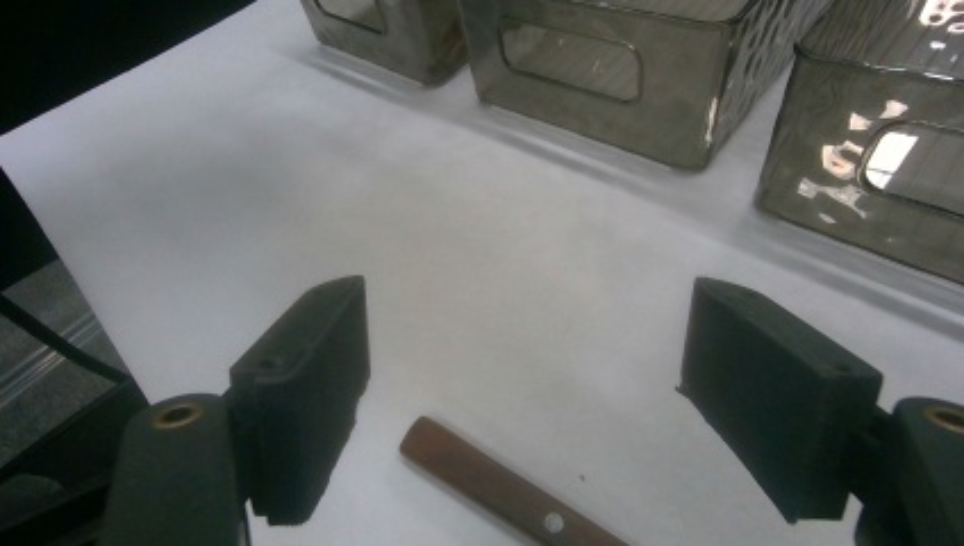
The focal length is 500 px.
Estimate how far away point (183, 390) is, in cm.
22.4
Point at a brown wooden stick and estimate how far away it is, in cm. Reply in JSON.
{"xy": [437, 449], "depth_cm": 17.7}
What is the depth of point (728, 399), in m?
0.09
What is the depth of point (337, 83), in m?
0.37
